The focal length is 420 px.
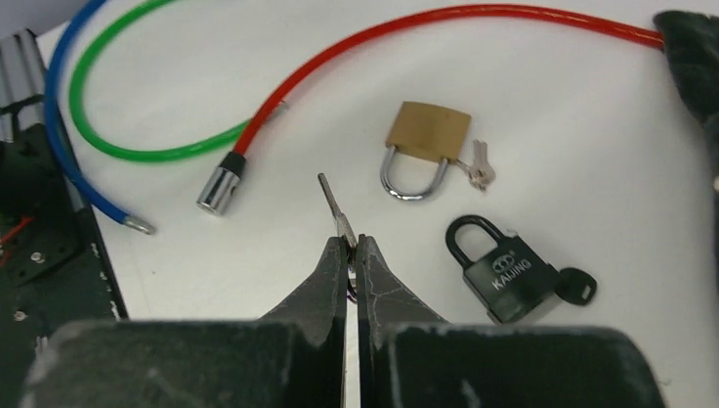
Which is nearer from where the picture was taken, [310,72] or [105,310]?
[105,310]

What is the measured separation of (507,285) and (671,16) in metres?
0.32

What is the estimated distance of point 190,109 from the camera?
46.7cm

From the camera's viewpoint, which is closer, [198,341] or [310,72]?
[198,341]

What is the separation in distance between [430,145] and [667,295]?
0.21m

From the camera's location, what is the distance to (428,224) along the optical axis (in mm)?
358

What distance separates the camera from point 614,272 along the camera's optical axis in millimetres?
317

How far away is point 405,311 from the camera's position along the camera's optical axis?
8.3 centimetres

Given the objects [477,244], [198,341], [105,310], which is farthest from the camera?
[105,310]

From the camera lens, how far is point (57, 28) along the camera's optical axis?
0.58 metres

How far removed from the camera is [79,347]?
0.110ft

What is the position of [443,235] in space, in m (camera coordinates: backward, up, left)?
(-0.352, -0.026, -0.069)

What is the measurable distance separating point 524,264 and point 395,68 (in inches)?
9.74

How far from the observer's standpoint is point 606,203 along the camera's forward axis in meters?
0.34

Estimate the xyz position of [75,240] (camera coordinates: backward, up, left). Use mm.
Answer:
(-399, -34, 270)

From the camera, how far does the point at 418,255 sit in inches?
13.65

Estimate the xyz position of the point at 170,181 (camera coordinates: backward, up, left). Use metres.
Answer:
(-0.424, 0.023, 0.191)

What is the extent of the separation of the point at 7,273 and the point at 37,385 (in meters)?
0.48

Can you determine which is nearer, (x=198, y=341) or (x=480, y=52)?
(x=198, y=341)

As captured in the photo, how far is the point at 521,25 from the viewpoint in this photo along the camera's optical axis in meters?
0.44

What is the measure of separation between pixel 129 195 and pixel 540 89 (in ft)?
1.38

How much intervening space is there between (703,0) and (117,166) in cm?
62.8

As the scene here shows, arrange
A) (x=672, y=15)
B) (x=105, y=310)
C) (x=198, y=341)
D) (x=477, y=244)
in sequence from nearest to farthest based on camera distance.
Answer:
(x=198, y=341)
(x=477, y=244)
(x=105, y=310)
(x=672, y=15)
